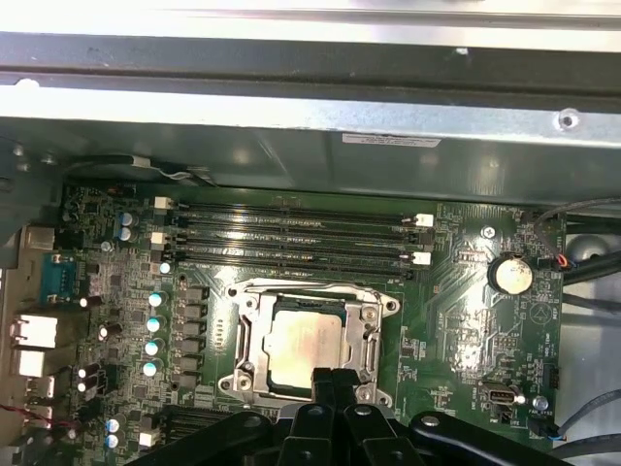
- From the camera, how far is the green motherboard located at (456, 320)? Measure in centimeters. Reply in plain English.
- The depth of the green motherboard located at (456, 320) is 22.4 cm.
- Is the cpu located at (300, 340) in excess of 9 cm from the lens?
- yes
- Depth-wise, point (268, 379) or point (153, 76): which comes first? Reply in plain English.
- Out of point (268, 379) and point (153, 76), closest to the camera is point (153, 76).
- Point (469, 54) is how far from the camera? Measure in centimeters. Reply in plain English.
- Point (469, 54) lies at roughly 7.7 cm from the camera.
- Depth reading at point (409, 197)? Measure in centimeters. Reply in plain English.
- Point (409, 197) is at a depth of 21.8 cm.
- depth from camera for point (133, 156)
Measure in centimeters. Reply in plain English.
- The range from the camera to point (133, 156) is 19.0 cm.
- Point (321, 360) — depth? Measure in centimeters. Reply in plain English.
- The distance between the lens and point (321, 360) is 22.1 cm.
